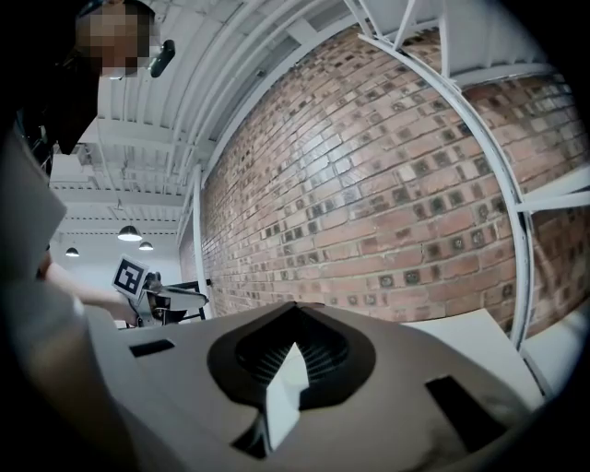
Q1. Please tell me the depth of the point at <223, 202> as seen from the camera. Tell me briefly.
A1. Roughly 124.0 centimeters from the viewpoint.

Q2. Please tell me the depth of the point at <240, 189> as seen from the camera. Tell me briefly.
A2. Roughly 101.4 centimeters from the viewpoint.

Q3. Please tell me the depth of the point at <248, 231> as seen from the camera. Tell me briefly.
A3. Roughly 91.4 centimeters from the viewpoint.

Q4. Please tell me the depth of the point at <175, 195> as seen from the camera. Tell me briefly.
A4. Roughly 253.6 centimeters from the viewpoint.

